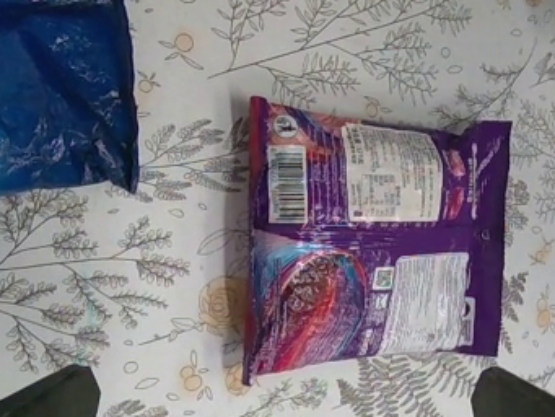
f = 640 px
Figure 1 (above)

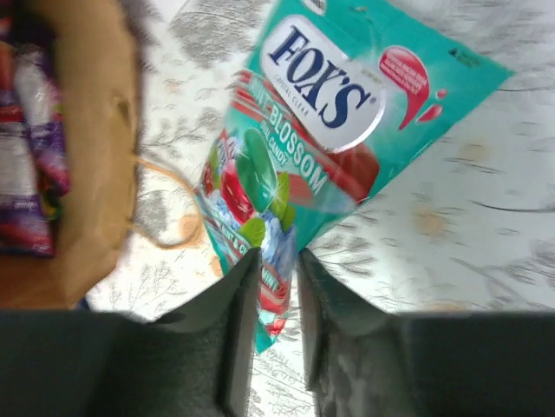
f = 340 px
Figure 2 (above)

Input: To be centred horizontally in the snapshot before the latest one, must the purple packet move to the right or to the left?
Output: left
